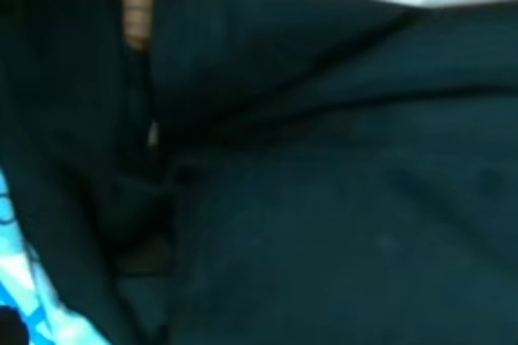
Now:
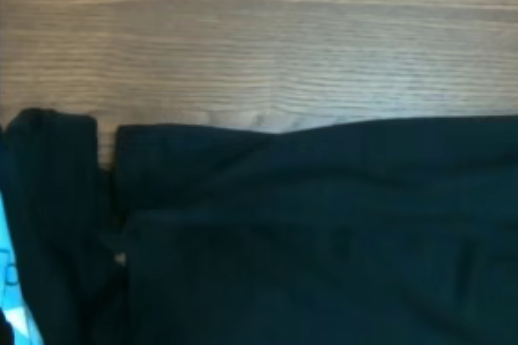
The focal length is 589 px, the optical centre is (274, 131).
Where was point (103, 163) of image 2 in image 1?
[133, 37]
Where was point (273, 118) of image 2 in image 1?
out of view
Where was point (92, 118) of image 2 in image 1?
out of view
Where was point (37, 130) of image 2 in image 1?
out of view
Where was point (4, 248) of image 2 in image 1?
out of view
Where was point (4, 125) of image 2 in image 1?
out of view
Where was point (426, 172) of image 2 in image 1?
out of view
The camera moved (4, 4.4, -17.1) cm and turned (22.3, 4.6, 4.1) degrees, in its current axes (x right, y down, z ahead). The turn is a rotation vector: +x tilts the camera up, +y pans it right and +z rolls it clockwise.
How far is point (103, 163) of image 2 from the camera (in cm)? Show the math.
Match in image 1: (133, 37)
Lens distortion: small
Corrected for the turn = (133, 37) rotated by (-22.3, -4.6, -4.1) degrees = (80, 283)
Disparity in y = 283 - 163 = 120 px
Pixels from centre = 283 - 131 = 152 px
Depth = (focal length * move down - pixels from centre * move ahead) / disparity = (589 * 4.4 - 152 * (-17.1)) / 120 = (2591.6 - (-2599.2)) / 120 = 5190.8 / 120 = 43.3 cm
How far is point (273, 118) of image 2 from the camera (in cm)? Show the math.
Match in image 1: out of view, so can't triangulate
Estimated depth ≈ 44.7 cm
